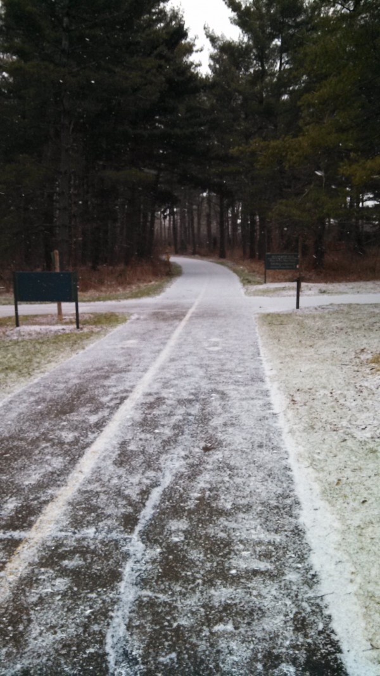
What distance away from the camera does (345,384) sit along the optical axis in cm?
620

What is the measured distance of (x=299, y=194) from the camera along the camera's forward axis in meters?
30.2

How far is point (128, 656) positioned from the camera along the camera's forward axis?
84.0 inches

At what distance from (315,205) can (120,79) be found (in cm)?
1024

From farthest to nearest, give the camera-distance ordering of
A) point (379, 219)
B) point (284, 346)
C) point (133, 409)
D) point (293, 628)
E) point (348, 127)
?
1. point (379, 219)
2. point (348, 127)
3. point (284, 346)
4. point (133, 409)
5. point (293, 628)

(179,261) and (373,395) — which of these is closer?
(373,395)

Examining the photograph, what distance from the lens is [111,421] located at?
5.12 m

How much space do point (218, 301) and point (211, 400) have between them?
451 inches

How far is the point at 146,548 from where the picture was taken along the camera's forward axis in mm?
2918

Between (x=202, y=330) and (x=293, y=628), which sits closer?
(x=293, y=628)

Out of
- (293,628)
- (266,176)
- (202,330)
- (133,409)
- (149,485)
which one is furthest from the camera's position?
(266,176)

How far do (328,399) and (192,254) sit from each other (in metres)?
61.5

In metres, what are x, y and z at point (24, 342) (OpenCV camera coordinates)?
(-3.70, 0.09, 10.34)

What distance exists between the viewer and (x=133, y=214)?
3042 cm

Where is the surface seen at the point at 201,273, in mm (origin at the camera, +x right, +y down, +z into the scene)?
(779, -4565, 32594)

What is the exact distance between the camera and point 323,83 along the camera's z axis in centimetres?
1552

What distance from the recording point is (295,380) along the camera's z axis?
21.3ft

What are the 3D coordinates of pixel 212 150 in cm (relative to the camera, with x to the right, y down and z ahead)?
(145, -1209, 2995)

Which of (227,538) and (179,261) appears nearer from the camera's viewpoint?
(227,538)

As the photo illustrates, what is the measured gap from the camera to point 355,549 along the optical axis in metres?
2.87

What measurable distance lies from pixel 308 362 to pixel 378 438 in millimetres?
3120

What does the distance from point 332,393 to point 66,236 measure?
16.4 meters

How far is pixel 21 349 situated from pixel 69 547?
23.4 ft
